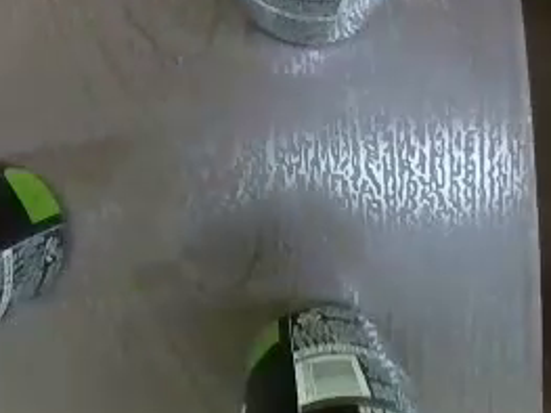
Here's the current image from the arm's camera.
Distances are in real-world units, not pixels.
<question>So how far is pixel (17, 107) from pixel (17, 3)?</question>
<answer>37 millimetres</answer>
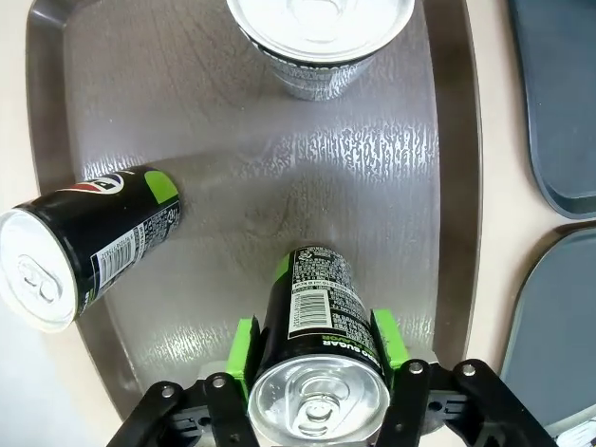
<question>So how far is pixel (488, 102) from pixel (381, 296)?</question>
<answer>151 millimetres</answer>
